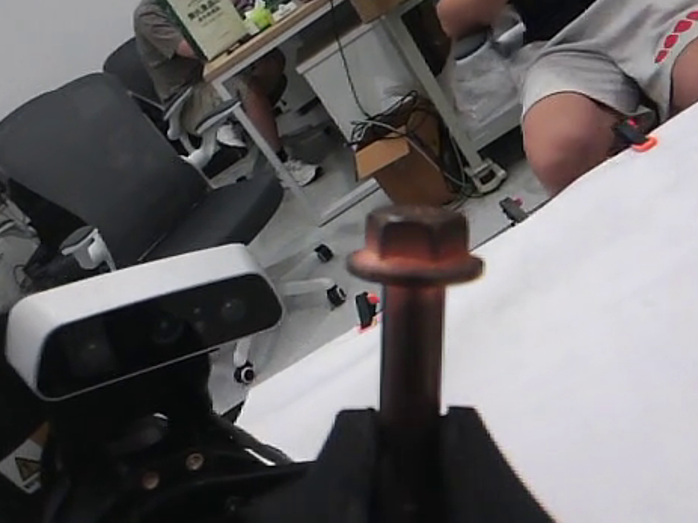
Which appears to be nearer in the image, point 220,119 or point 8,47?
point 220,119

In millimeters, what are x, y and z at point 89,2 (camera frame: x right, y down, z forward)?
(-1139, -1146, 3407)

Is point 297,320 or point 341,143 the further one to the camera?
point 341,143

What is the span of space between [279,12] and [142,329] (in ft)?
8.983

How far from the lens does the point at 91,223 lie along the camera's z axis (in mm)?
2521

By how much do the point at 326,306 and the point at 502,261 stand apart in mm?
1899

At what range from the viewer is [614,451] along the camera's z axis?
39.8cm

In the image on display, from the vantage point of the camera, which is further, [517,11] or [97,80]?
[97,80]

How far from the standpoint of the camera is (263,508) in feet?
0.564

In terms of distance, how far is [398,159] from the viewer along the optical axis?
238.5 centimetres

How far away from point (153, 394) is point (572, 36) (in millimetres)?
1223

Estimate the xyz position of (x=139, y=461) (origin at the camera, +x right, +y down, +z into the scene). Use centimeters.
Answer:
(-5.5, 5.3, 20.1)

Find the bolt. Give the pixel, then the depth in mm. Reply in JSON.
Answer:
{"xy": [412, 373], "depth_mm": 103}

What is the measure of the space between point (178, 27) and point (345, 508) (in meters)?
2.937

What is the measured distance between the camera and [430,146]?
2.468 m

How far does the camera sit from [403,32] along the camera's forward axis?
2.285m

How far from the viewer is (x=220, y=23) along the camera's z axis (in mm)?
2747

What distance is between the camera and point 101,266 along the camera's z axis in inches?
102.71
